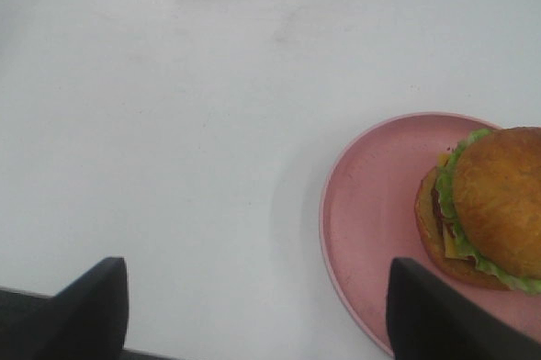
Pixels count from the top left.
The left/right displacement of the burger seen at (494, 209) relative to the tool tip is 6.7 in to the right.
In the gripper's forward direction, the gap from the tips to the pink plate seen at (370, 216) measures 9.0 in.
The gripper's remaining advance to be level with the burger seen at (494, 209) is 7.4 in.
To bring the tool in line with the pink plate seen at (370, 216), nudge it right.
